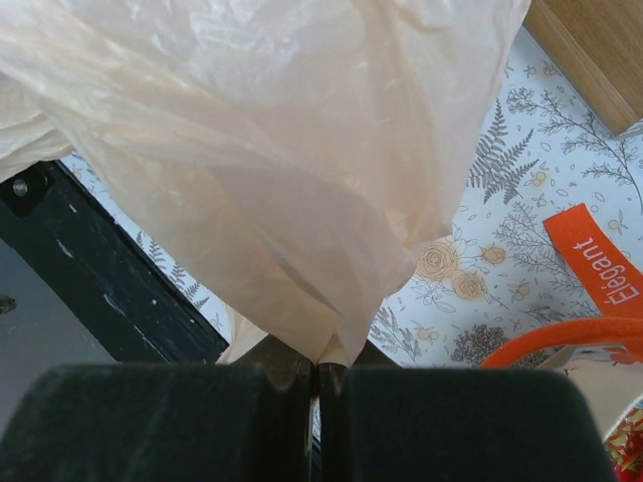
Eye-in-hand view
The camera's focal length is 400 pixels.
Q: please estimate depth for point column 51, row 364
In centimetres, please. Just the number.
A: 50.9
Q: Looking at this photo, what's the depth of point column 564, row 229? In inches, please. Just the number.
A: 14.2
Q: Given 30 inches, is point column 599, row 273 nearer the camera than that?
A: Yes.
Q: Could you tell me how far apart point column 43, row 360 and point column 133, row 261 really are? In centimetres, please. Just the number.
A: 20.2
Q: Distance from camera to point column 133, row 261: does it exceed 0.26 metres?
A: Yes.
